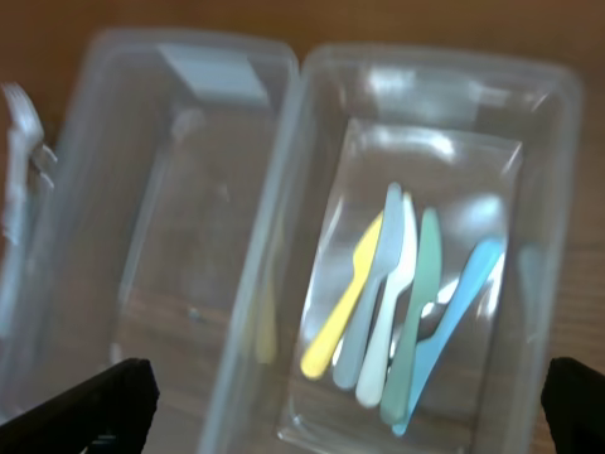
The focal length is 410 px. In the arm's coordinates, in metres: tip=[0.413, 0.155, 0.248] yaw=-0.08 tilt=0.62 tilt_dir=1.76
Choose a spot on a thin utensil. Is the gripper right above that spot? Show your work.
Thin utensil: pixel (391, 237)
Spot straight below the gripper: (402, 316)
Error right in the image ≈ -0.008 m
Error up in the image ≈ 0.066 m
Image right, in the arm's axes = (cos(yaw), sin(yaw)) = (cos(-0.08), sin(-0.08)) = (0.997, -0.080)
Image up, in the arm's axes = (-sin(yaw), cos(yaw)) = (0.080, 0.997)
Move = error right * image right + error up * image up = -0.008 * (0.997, -0.080) + 0.066 * (0.080, 0.997) = (-0.003, 0.066) m
Target = tip + move = (0.413, 0.155) + (-0.003, 0.066) = (0.410, 0.221) m
Length of the move = sqrt((-0.003)^2 + 0.066^2) = 0.066 m
Lined up (within 0.02 m)? 0.066 >= 0.02, so no
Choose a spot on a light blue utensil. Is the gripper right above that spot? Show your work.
Light blue utensil: pixel (489, 250)
Spot straight below the gripper: (402, 316)
Error right in the image ≈ 0.072 m
Error up in the image ≈ 0.054 m
Image right, in the arm's axes = (cos(yaw), sin(yaw)) = (cos(-0.08), sin(-0.08)) = (0.997, -0.080)
Image up, in the arm's axes = (-sin(yaw), cos(yaw)) = (0.080, 0.997)
Move = error right * image right + error up * image up = 0.072 * (0.997, -0.080) + 0.054 * (0.080, 0.997) = (0.076, 0.048) m
Target = tip + move = (0.413, 0.155) + (0.076, 0.048) = (0.489, 0.203) m
Length of the move = sqrt(0.076^2 + 0.048^2) = 0.090 m
Lined up (within 0.02 m)? 0.090 >= 0.02, so no
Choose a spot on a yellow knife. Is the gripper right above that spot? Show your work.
Yellow knife: pixel (315, 361)
Spot straight below the gripper: (402, 316)
Error right in the image ≈ -0.074 m
Error up in the image ≈ -0.039 m
Image right, in the arm's axes = (cos(yaw), sin(yaw)) = (cos(-0.08), sin(-0.08)) = (0.997, -0.080)
Image up, in the arm's axes = (-sin(yaw), cos(yaw)) = (0.080, 0.997)
Move = error right * image right + error up * image up = -0.074 * (0.997, -0.080) + (-0.039) * (0.080, 0.997) = (-0.077, -0.033) m
Target = tip + move = (0.413, 0.155) + (-0.077, -0.033) = (0.336, 0.122) m
Length of the move = sqrt((-0.077)^2 + (-0.033)^2) = 0.084 m
Lined up (within 0.02 m)? 0.084 >= 0.02, so no
